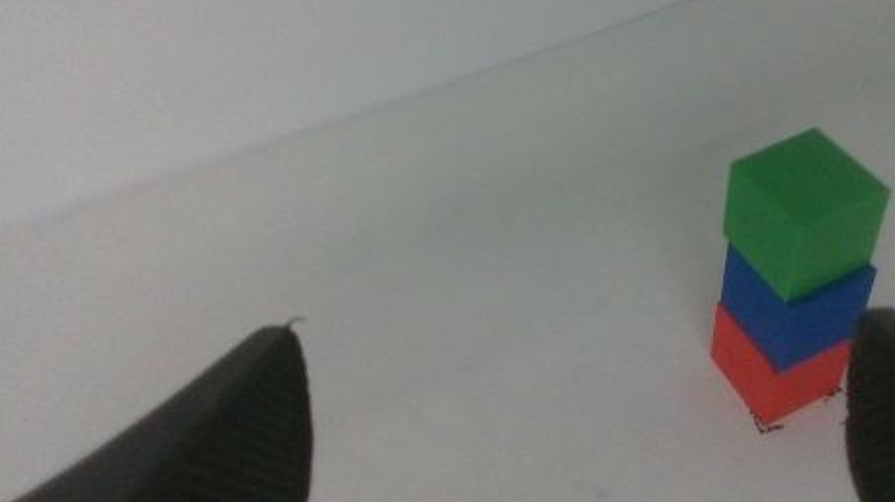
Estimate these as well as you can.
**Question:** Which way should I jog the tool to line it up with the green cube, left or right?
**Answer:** Right

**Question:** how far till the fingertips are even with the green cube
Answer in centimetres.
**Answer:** 25.3 centimeters

